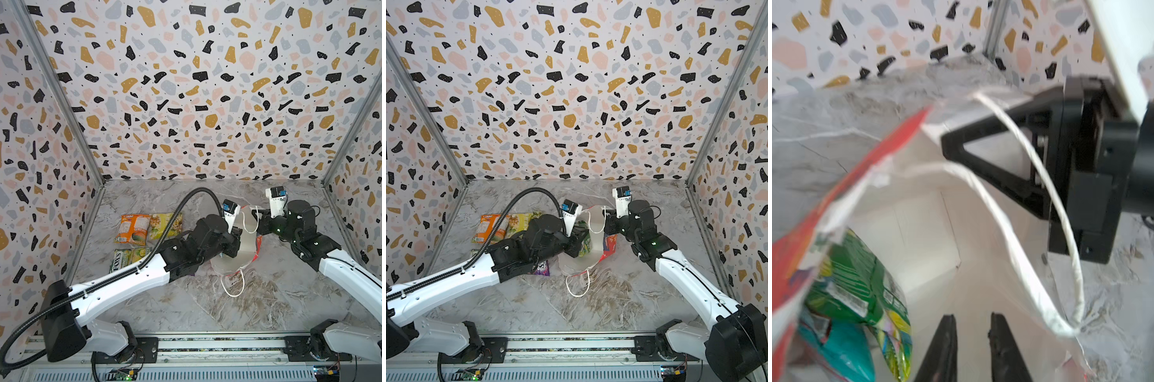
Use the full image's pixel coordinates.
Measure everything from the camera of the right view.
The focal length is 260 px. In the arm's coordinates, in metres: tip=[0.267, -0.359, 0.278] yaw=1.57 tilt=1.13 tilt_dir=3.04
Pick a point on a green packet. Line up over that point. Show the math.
Green packet: at (856, 283)
Spot straight below the gripper: (919, 380)
Offset right in the image ≈ -0.073 m
Offset up in the image ≈ 0.063 m
Image right, in the arm's axes = (cos(yaw), sin(yaw)) = (cos(1.57), sin(1.57)) = (0.001, 1.000)
Image up, in the arm's axes = (-sin(yaw), cos(yaw)) = (-1.000, 0.001)
Move = offset right · image right + offset up · image up = -0.073 · (0.001, 1.000) + 0.063 · (-1.000, 0.001) = (-0.063, -0.073) m
New position = tip + move = (0.267, -0.359) + (-0.063, -0.073) = (0.204, -0.432) m
Length of the move = √((-0.063)² + (-0.073)²) = 0.096 m
Lined up to begin with (within 0.02 m)? 0.096 ≥ 0.02, so no
